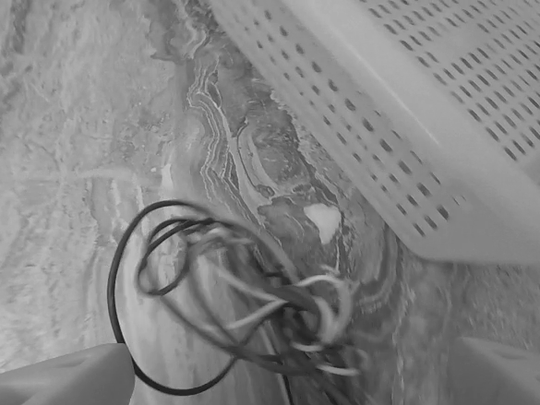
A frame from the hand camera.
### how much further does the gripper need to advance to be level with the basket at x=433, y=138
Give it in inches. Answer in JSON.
{"estimate_in": 0.7}

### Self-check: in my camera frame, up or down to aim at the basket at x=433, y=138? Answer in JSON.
{"estimate": "up"}

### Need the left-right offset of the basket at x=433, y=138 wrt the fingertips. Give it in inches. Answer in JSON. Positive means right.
{"right_in": 1.4}

